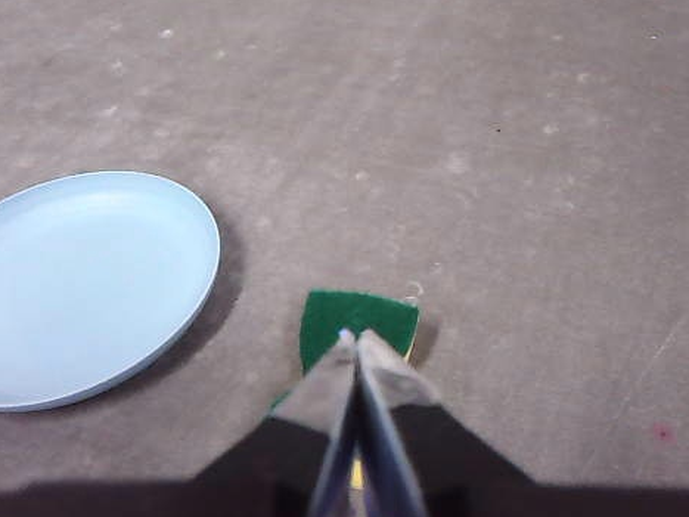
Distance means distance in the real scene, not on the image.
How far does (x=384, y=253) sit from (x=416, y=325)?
0.298 ft

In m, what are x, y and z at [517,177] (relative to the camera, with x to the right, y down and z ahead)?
(0.130, -0.060, 0.495)

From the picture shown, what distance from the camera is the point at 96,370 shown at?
40.2 cm

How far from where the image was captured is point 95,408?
0.39 m

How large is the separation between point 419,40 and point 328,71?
10.1 cm

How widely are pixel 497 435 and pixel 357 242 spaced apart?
0.17 m

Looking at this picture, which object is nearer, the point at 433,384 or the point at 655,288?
the point at 433,384

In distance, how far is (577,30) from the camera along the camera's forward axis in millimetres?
636

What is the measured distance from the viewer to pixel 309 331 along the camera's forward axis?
37.9cm

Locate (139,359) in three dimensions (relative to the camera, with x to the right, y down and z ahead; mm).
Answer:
(-117, 57, 385)

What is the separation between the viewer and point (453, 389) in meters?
0.38

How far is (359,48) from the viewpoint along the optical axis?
64.7cm

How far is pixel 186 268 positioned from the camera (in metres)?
0.45

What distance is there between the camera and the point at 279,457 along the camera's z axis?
0.09m

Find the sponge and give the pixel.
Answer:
(362, 324)

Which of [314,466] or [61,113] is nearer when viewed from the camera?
[314,466]

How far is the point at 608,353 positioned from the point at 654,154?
19.5cm

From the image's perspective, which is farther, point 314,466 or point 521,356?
point 521,356
